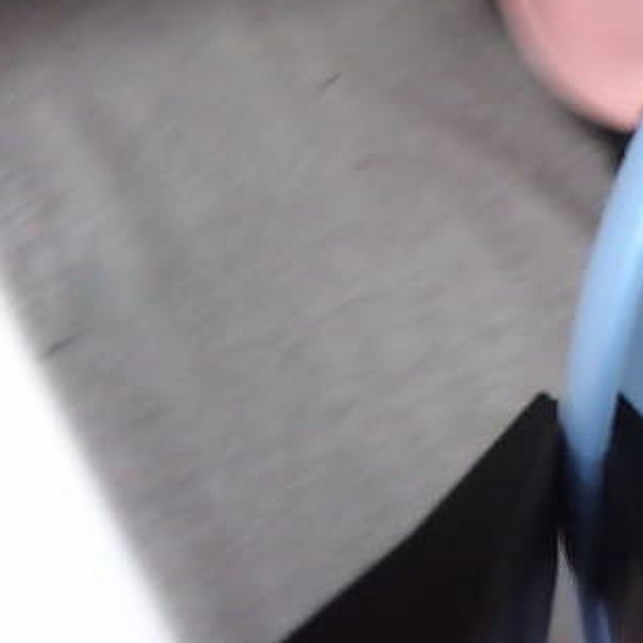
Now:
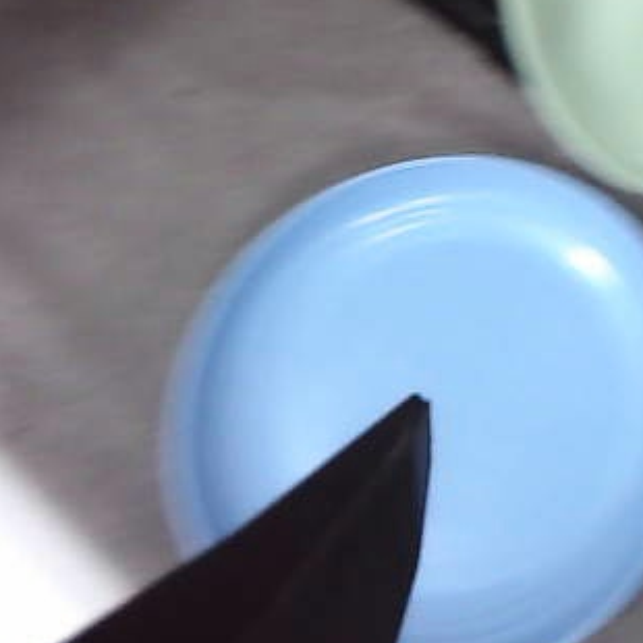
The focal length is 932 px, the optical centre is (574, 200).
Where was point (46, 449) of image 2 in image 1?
[88, 375]
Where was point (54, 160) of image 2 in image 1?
[187, 99]
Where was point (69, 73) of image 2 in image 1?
[227, 23]
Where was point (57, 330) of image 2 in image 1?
[136, 263]
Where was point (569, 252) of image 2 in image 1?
hidden
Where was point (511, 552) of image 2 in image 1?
out of view
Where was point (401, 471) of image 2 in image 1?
on the gripper
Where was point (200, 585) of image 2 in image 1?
on the gripper
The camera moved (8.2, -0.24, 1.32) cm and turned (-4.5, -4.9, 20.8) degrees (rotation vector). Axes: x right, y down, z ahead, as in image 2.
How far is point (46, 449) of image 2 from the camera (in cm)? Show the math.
In image 1: (88, 375)
Lens distortion: small
With the camera's turn undone = (88, 375) rotated by (4.5, 4.9, -20.8) degrees = (266, 435)
Shift in x = 266 - 46 = 220 px
Pixels from centre = 266 - 574 = -308 px
Depth = (focal length * move right - pixels from centre * move ahead) / shift = (932 * 8.2 - (-308) * 1.32) / 220 = (7642.4 - (-406.56)) / 220 = 8048.96 / 220 = 36.6 cm
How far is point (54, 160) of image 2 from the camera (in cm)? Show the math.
In image 1: (187, 99)
Lens distortion: small
With the camera's turn undone = (187, 99) rotated by (4.5, 4.9, -20.8) degrees = (251, 157)
Shift in x = 251 - 54 = 197 px
Pixels from centre = 251 - 574 = -323 px
Depth = (focal length * move right - pixels from centre * move ahead) / shift = (932 * 8.2 - (-323) * 1.32) / 197 = (7642.4 - (-426.36)) / 197 = 8068.76 / 197 = 41.0 cm
